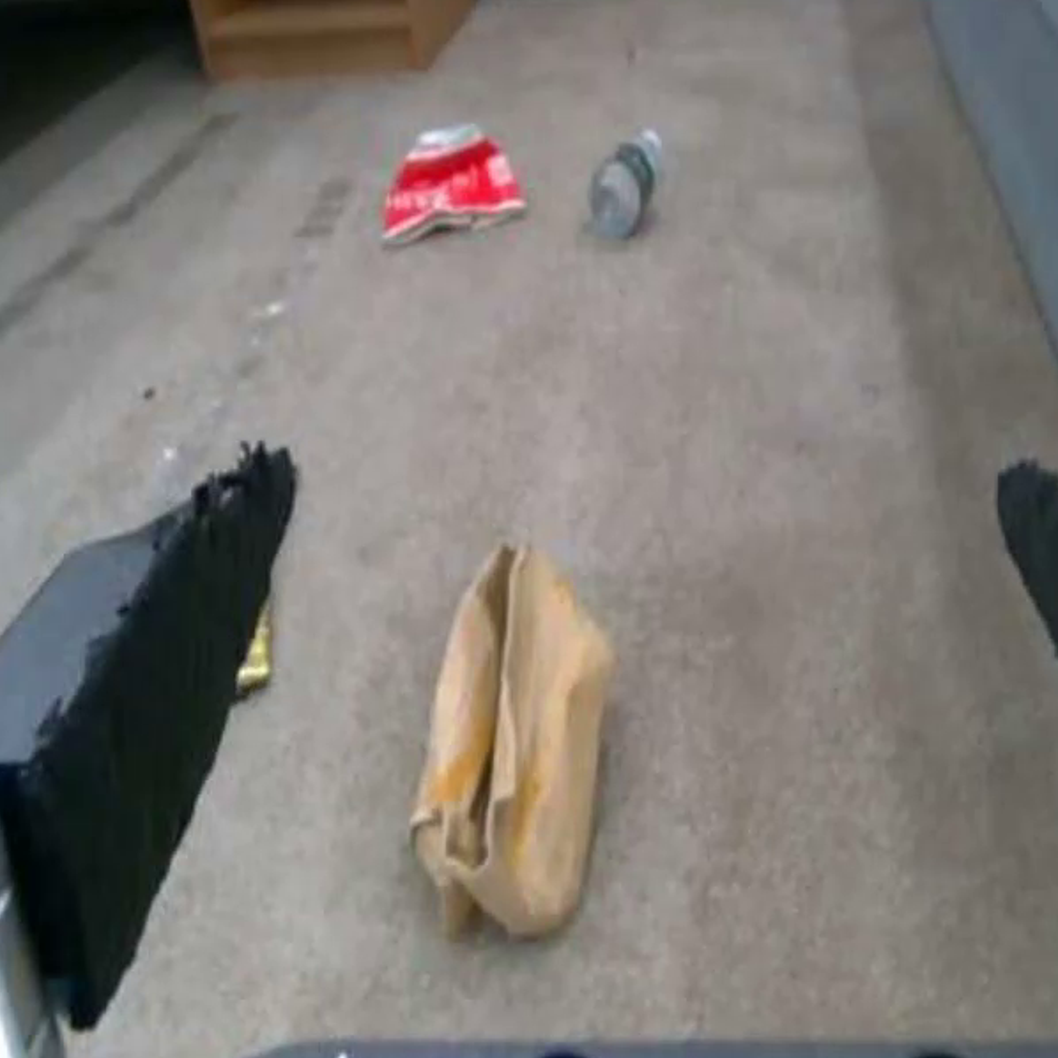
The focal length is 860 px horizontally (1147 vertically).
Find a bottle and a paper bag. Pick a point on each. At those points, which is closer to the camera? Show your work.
Bottle: pixel (623, 181), depth ≈ 92.0 cm
Paper bag: pixel (512, 740), depth ≈ 45.0 cm
Depths: 45.0 < 92.0
Answer: paper bag
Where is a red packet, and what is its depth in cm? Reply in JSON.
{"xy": [450, 181], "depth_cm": 100.9}
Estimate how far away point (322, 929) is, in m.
0.454
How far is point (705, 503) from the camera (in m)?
0.647
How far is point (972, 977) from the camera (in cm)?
40.6
